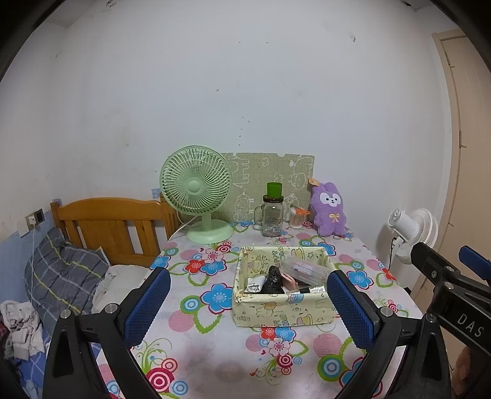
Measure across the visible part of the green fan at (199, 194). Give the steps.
Actual span ~ 20.3 cm
Edges: (163, 195), (229, 194)
Apparent span = sqrt((229 - 163)**2 + (195 - 194)**2) = 66 px
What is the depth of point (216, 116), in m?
0.65
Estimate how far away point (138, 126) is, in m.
0.64
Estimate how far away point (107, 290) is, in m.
0.48
